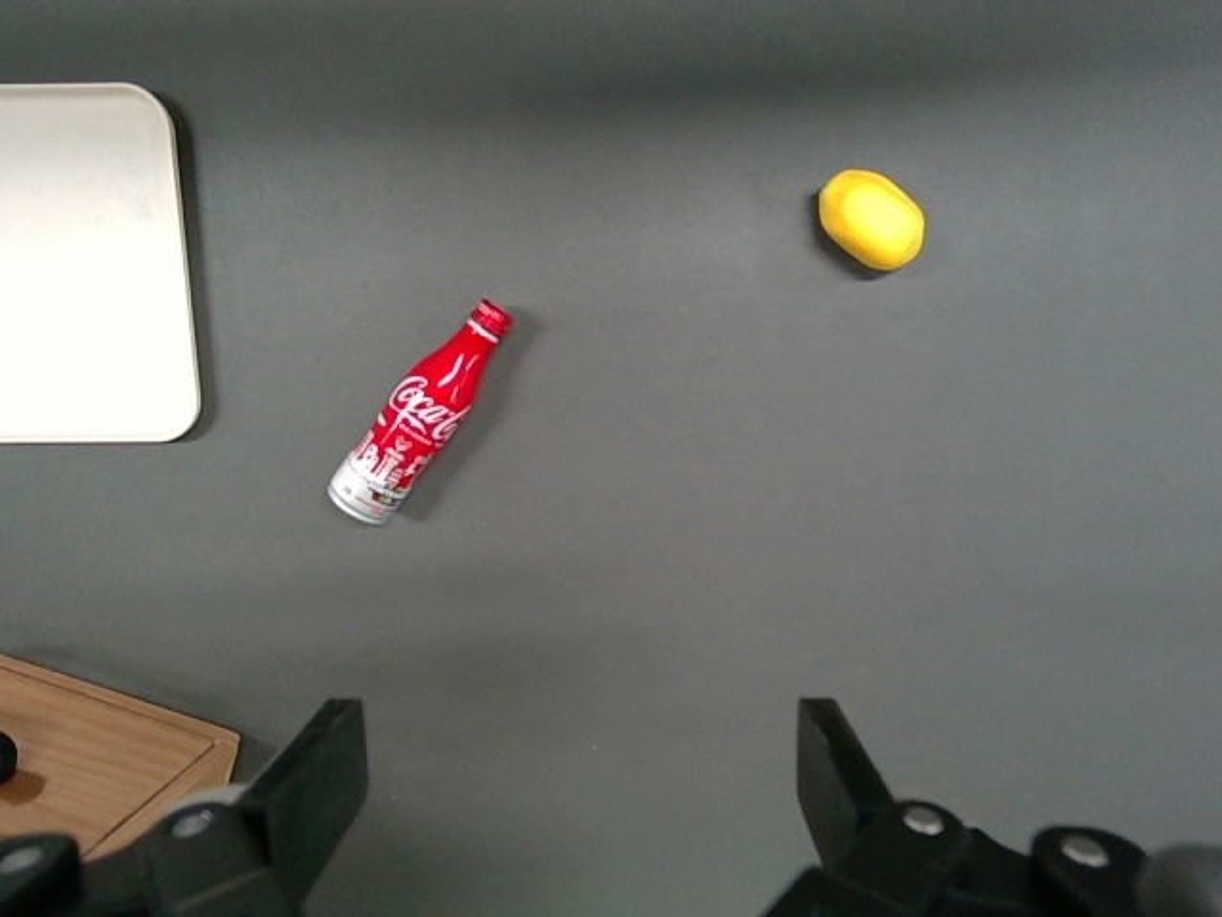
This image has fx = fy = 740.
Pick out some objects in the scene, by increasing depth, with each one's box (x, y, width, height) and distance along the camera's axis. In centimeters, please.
yellow lemon: [819, 170, 105, 101], 51.7 cm
red Coca-Cola bottle: [328, 300, 184, 225], 54.5 cm
wooden box: [0, 655, 239, 203], 54.9 cm
white tray: [0, 84, 200, 359], 58.5 cm

